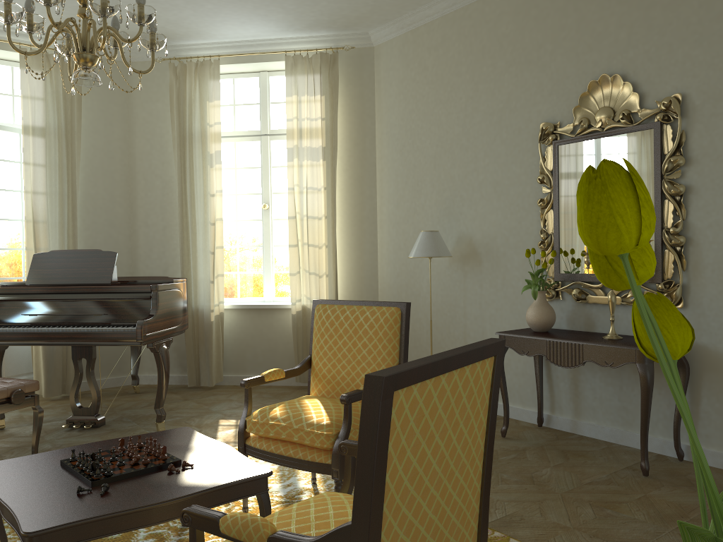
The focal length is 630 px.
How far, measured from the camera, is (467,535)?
176cm

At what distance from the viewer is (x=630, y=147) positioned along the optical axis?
4202mm

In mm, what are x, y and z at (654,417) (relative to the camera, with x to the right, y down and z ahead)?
(1951, 977, 4175)

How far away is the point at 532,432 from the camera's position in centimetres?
468

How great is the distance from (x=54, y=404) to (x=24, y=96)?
296cm

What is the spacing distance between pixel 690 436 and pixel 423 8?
5898mm

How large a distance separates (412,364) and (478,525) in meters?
0.71

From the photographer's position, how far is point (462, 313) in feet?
18.1

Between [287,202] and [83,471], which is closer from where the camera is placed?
[83,471]

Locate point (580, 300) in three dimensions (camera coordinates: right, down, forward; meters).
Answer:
(1.60, 0.21, 4.58)

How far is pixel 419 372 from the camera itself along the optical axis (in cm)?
139

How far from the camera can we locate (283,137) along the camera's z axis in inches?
270

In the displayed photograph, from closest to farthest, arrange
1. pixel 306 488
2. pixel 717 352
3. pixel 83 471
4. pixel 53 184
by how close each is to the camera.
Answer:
pixel 83 471
pixel 306 488
pixel 717 352
pixel 53 184

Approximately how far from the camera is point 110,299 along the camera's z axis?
4.77 metres

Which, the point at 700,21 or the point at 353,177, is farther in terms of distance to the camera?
the point at 353,177

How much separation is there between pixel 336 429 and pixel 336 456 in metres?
0.13

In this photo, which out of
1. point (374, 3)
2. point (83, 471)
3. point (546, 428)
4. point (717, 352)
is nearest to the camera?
point (83, 471)

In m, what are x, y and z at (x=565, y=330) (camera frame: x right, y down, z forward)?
(1.48, 0.43, 4.56)

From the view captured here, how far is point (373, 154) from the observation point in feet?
21.1

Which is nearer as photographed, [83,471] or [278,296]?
[83,471]

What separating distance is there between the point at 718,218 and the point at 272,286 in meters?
4.45

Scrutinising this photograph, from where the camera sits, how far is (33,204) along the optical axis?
5984mm

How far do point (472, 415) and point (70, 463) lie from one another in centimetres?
175
